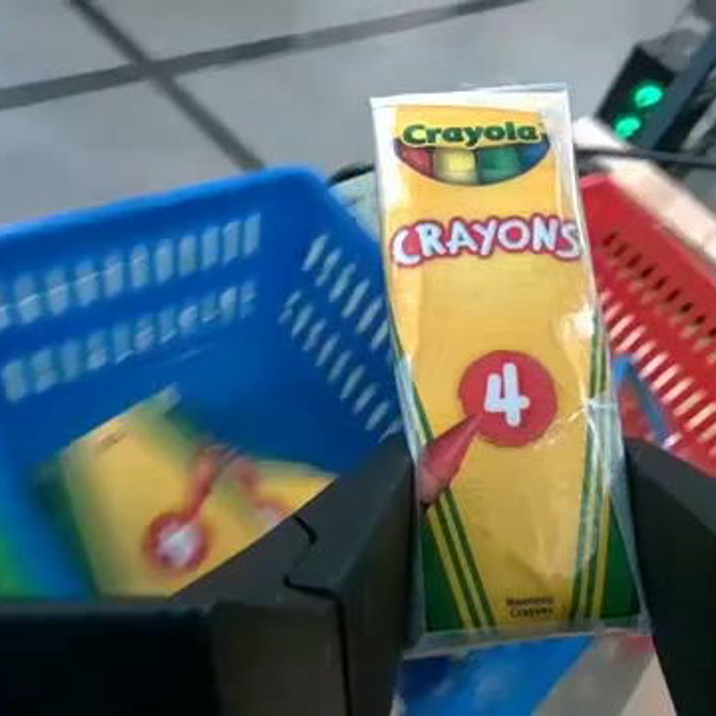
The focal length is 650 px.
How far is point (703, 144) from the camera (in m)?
2.38
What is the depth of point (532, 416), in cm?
9.4
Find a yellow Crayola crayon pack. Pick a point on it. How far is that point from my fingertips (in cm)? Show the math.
Where the fingertips would meet: at (515, 475), depth ≈ 11.0 cm
Yellow Crayola crayon pack: at (488, 341), depth ≈ 9.8 cm
Ahead = object depth - fingertip depth = 9.8 - 11.0 = -1.2 cm
Right of the fingertips ≈ -0.5 cm
Down from the fingertips ≈ -2.2 cm
Straight-line distance = √(ahead² + right² + down²) = √((-1.2)² + (-0.5)² + (-2.2)²) = 2.6 cm
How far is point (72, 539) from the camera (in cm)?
14.1
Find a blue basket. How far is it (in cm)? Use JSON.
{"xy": [114, 317], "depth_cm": 17.7}
